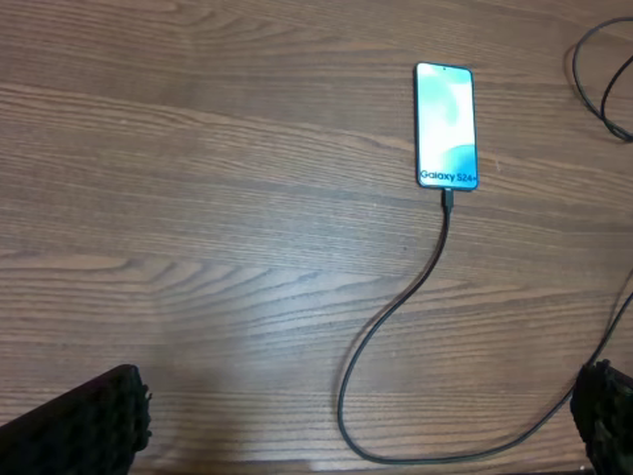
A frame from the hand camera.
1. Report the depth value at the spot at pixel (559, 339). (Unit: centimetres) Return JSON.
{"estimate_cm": 48.3}
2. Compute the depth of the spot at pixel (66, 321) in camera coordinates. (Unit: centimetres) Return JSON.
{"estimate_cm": 40.7}
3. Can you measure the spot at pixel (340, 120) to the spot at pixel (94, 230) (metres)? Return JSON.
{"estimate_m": 0.277}
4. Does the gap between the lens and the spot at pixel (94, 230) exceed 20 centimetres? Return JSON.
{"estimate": true}
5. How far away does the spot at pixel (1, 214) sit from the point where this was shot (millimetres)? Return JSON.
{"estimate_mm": 414}
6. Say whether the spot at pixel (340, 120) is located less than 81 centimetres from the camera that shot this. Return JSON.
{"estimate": true}
